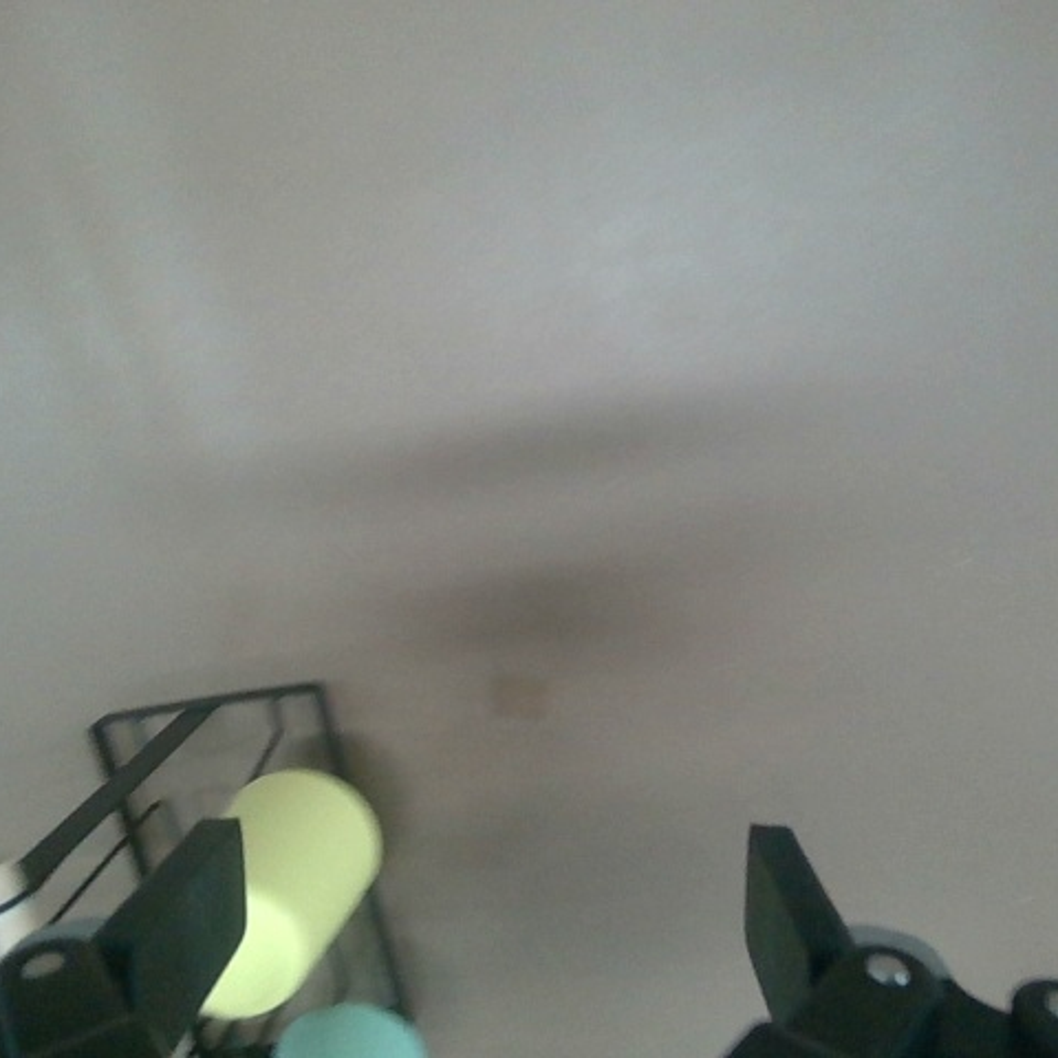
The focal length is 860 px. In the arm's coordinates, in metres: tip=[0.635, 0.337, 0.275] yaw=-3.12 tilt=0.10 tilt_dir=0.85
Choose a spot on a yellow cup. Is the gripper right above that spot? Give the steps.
Yellow cup: pixel (314, 843)
Going straight down, the gripper lands at: (571, 545)
Gap right in the image ≈ -0.107 m
Gap up in the image ≈ -0.109 m
Image right, in the arm's axes = (cos(yaw), sin(yaw)) = (cos(-3.12), sin(-3.12)) = (-1.000, -0.022)
Image up, in the arm's axes = (-sin(yaw), cos(yaw)) = (0.022, -1.000)
Move = gap right · image right + gap up · image up = -0.107 · (-1.000, -0.022) + (-0.109) · (0.022, -1.000) = (0.105, 0.111) m
New position = tip + move = (0.635, 0.337) + (0.105, 0.111) = (0.740, 0.448) m
Length of the move = √(0.105² + 0.111²) = 0.153 m
Lined up (within 0.02 m)? 0.153 ≥ 0.02, so no
